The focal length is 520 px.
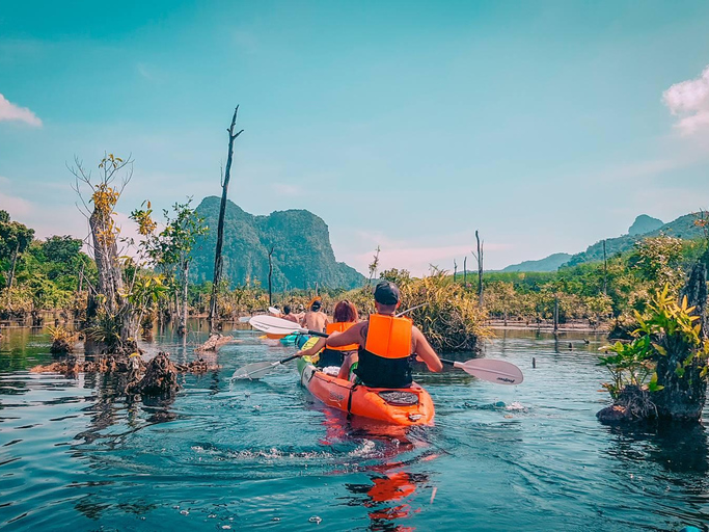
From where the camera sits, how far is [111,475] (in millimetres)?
5008

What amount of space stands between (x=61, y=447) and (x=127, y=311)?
21.8ft

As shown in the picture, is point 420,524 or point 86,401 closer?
point 420,524

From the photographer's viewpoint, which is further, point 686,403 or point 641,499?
point 686,403

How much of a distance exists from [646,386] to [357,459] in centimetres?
598

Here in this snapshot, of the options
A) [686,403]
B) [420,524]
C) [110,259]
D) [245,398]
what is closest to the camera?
[420,524]

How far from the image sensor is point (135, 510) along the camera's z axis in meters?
4.17

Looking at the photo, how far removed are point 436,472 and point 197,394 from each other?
6.03 m

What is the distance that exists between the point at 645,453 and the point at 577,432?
3.95 feet

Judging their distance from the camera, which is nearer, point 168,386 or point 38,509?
point 38,509

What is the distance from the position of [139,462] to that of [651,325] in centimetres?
728

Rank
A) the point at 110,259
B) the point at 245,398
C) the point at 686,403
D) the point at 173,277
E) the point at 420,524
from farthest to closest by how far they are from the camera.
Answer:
the point at 173,277, the point at 110,259, the point at 245,398, the point at 686,403, the point at 420,524

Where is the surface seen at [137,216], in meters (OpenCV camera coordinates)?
(-6.71, -1.52, 15.94)

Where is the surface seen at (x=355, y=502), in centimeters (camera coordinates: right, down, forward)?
(1, 205, 452)

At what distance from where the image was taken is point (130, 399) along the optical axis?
9.19 m

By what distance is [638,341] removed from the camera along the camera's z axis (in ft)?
26.3

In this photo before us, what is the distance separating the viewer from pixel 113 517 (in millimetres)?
4008

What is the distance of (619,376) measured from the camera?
851 cm

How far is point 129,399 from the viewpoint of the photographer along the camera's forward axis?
9190 mm

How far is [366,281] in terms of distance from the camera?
101ft

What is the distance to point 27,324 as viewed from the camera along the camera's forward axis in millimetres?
30901

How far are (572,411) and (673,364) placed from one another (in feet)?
6.20

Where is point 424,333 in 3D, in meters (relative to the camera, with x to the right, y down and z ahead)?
(2.54, 2.46, 19.21)
